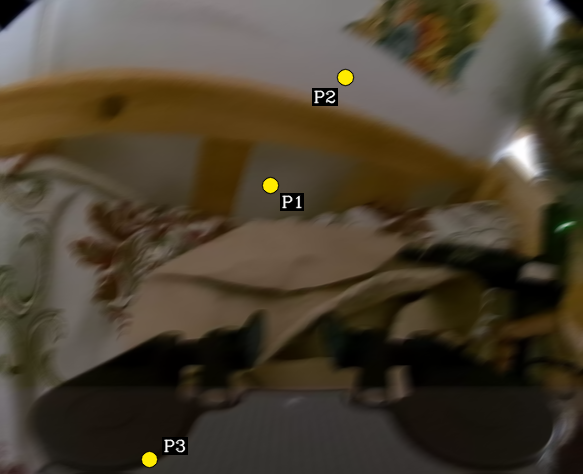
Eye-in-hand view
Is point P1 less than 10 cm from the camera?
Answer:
No
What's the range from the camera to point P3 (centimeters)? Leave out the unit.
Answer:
3.4
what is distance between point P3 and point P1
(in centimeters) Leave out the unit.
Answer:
28.6
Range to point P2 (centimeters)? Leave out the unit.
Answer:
28.1
